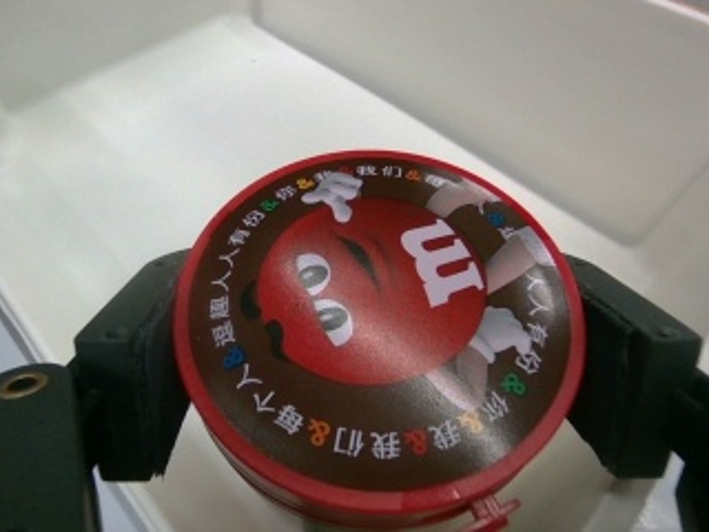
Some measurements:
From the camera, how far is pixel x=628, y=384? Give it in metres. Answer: 0.074 meters.
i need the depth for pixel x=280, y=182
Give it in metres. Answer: 0.091 meters.
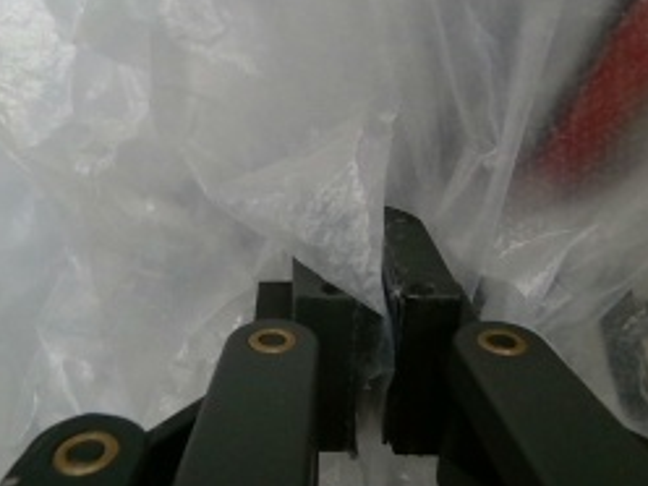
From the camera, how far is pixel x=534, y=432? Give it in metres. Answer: 0.057 meters.
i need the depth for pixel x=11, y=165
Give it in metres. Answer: 0.118 meters.
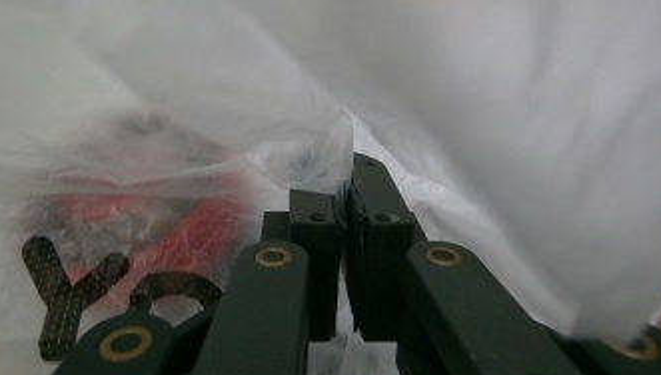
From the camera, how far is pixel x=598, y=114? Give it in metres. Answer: 0.209 meters.
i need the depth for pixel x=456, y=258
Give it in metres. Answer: 0.075 meters.
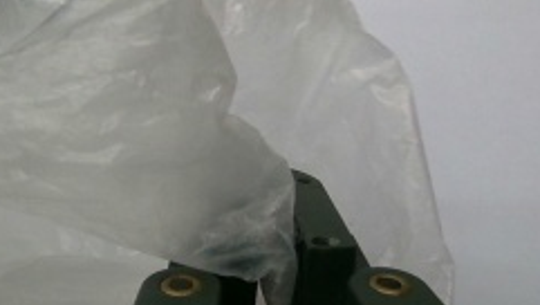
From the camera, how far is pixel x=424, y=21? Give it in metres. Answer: 0.245 meters.
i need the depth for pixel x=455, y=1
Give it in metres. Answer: 0.254 meters.
